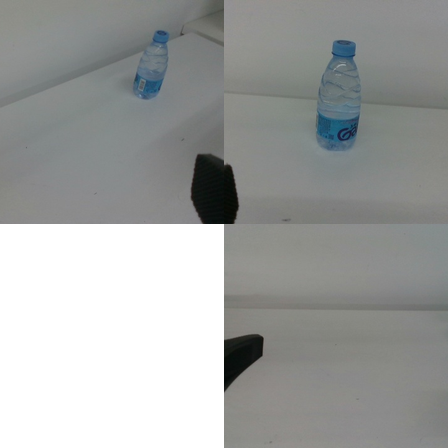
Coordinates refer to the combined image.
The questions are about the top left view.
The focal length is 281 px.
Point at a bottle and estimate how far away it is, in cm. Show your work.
Pixel: (152, 65)
Edges: (142, 98), (164, 31)
Span in pixels = sqrt((164 - 142)**2 + (98 - 31)**2) = 71 px
Physical span ~ 16.4 cm
Distance = focal length * physical span / span in pixels = 281 * 16.4 / 71 = 64.9 cm
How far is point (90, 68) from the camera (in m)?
0.840
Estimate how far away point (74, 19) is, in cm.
69.2
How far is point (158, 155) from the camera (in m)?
0.563
